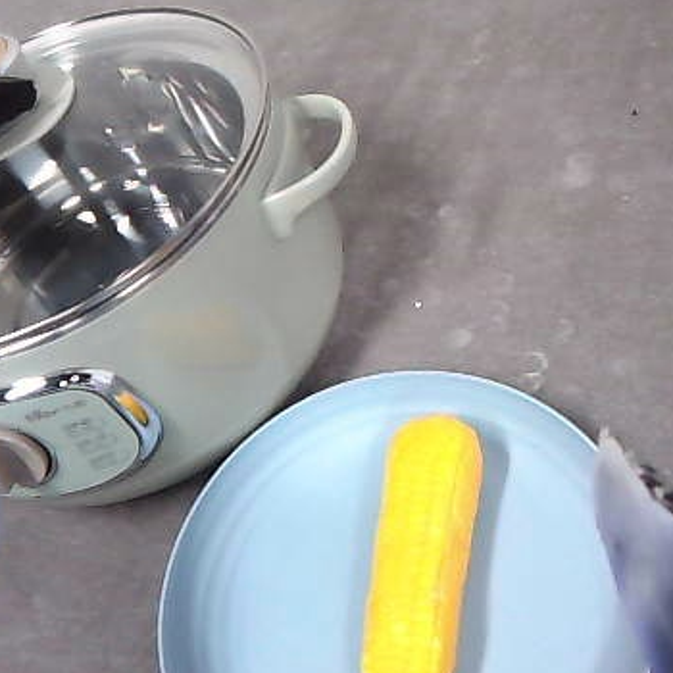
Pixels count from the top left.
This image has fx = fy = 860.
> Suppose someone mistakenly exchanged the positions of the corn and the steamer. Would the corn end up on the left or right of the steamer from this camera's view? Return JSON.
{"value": "left"}
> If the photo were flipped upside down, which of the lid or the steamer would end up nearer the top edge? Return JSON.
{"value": "the steamer"}
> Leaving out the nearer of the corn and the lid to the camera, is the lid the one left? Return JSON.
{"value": "yes"}
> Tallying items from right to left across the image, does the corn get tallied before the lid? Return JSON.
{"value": "yes"}
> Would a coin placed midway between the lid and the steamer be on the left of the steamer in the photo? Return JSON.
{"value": "yes"}
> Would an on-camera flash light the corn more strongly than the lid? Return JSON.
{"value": "yes"}
